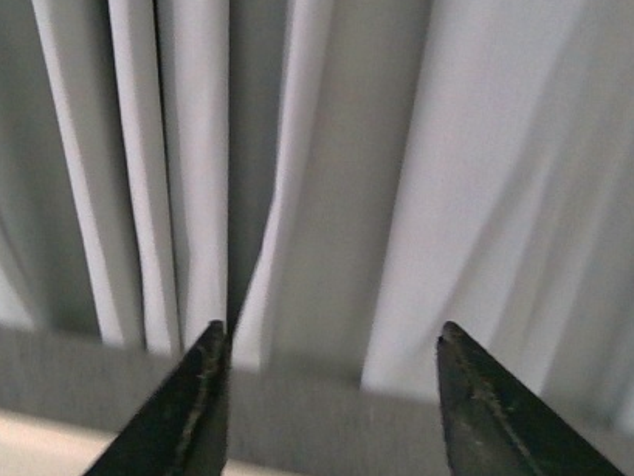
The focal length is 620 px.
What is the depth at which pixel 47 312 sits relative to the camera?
0.521 metres

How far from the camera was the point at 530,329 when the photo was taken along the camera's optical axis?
0.445m

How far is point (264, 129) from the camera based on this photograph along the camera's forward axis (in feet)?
1.279

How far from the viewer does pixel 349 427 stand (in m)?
0.438

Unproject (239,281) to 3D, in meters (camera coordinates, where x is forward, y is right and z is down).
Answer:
(0.474, -0.060, 0.033)

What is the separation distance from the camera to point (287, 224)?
41.8 cm

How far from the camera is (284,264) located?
1.474 feet

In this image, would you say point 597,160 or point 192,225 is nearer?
point 597,160

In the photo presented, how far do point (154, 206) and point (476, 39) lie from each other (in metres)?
0.233

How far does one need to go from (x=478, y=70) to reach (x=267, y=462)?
0.902 feet

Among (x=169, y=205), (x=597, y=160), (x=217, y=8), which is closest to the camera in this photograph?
(x=217, y=8)

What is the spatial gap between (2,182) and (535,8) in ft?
1.273

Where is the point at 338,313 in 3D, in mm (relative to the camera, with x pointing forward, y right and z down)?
(490, 16, 59)

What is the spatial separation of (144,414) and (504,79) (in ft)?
0.932

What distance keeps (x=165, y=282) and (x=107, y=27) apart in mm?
188

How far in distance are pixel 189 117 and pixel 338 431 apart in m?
0.235

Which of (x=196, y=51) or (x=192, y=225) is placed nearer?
(x=196, y=51)

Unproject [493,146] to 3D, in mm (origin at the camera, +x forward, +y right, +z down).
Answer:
(338, 96, -50)

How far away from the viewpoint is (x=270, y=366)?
47.9 centimetres

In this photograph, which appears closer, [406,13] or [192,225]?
[406,13]

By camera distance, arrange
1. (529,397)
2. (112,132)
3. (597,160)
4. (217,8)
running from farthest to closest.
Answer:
(112,132) > (597,160) > (217,8) > (529,397)

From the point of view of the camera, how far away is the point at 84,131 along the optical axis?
38.9cm

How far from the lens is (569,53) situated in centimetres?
30.5
